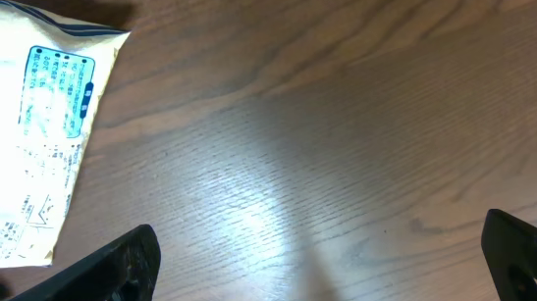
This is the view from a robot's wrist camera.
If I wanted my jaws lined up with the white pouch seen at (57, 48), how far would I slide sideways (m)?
0.158 m left

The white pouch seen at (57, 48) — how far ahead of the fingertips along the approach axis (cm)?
12.5 cm

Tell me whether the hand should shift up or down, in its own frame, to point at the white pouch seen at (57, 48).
up

